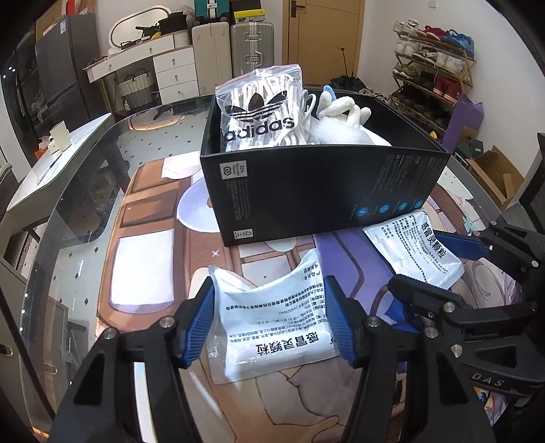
[request] depth of the spot at pixel (331, 165)
I need it in centimetres.
[reply] 10.6 cm
[request] Estimate the true distance between the spot at pixel (331, 165) and the spot at pixel (172, 263). I need it in centimetres.
[reply] 12.3 cm
[request] Report the depth value at the spot at pixel (132, 177). I need it in centimetres.
[reply] 20.3 cm
[request] Now find how far the spot at pixel (261, 404) is from the spot at pixel (132, 177). I need it in centimetres.
[reply] 25.2 cm
[request] Give the 3D distance separating the spot at pixel (299, 292) and the spot at pixel (366, 233). I need it in centimetres.
[reply] 7.9 cm
[request] I'd like the distance from the camera to the spot at pixel (366, 233). I need it in centimetres.
[reply] 15.2 cm
